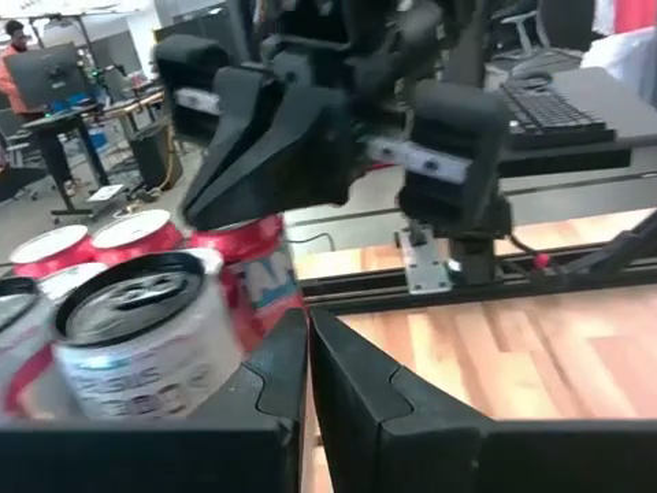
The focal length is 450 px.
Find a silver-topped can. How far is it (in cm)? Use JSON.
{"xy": [147, 343], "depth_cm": 13.0}
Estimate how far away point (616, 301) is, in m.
0.50
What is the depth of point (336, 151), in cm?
19.7
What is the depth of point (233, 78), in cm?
21.2
